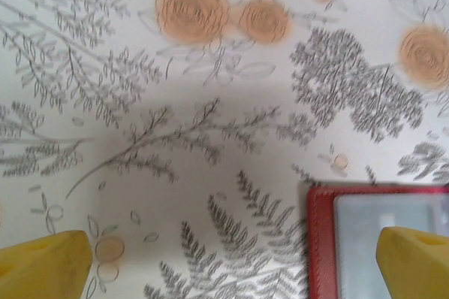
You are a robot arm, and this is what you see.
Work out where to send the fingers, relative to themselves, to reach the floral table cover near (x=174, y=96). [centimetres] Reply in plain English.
3 cm left, 2 cm up and 8 cm forward, relative to the hand.
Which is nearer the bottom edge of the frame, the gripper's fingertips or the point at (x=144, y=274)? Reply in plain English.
The point at (x=144, y=274) is nearer the bottom of the frame than the gripper's fingertips.
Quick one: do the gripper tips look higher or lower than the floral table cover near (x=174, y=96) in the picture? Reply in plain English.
In the picture, the gripper tips appear lower than the floral table cover near (x=174, y=96).
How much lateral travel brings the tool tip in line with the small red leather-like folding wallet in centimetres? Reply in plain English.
Estimate: 6 cm right.
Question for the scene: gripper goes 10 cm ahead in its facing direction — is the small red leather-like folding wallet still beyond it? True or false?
false
